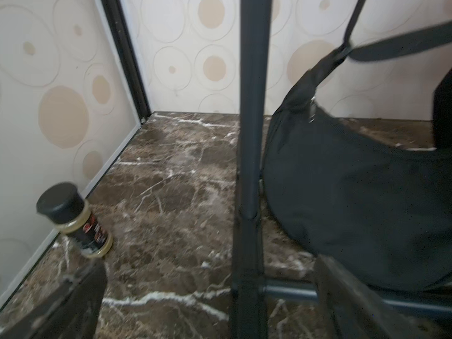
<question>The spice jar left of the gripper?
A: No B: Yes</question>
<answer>B</answer>
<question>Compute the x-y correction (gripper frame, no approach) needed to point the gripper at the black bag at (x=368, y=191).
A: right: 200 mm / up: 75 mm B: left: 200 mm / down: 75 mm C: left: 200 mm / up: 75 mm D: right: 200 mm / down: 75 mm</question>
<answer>D</answer>
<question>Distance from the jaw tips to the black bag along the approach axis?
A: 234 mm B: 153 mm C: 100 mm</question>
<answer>B</answer>
